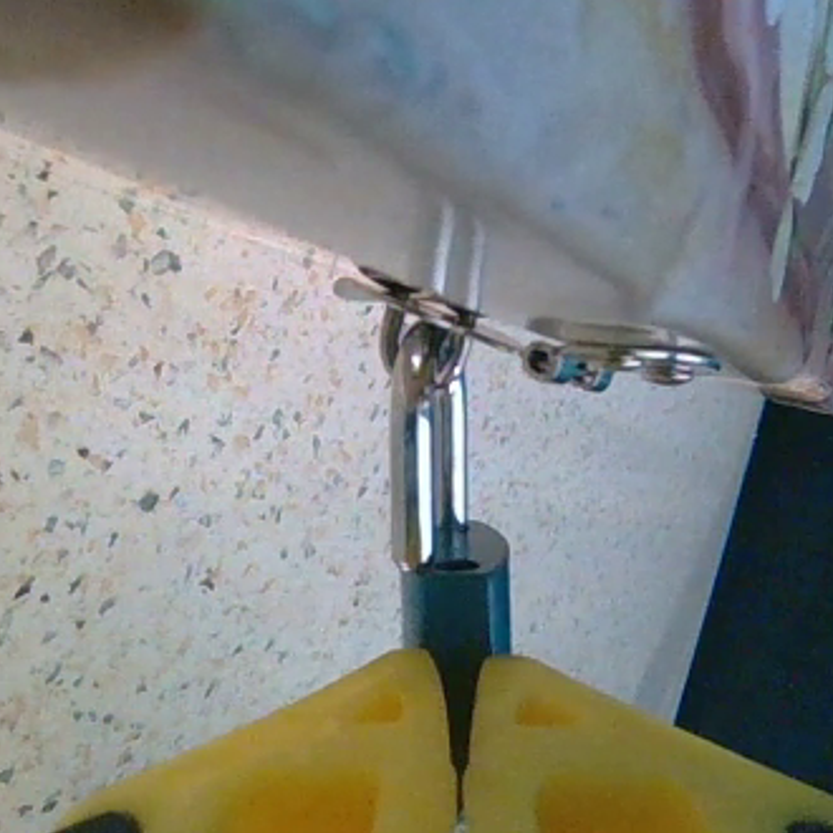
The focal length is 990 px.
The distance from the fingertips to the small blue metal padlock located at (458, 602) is 0.012 metres.
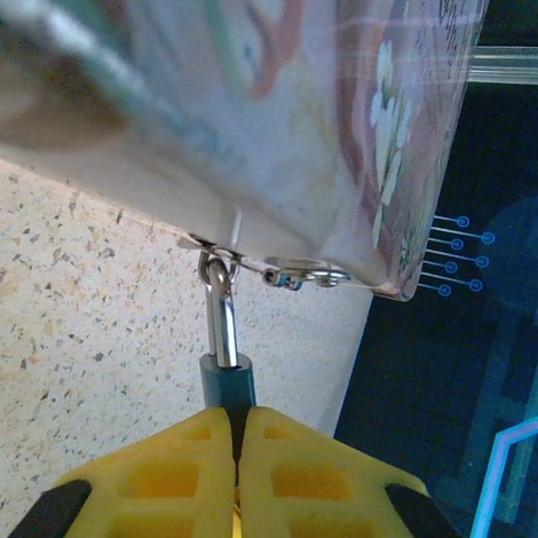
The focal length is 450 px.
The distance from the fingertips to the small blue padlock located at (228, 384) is 0.013 metres.
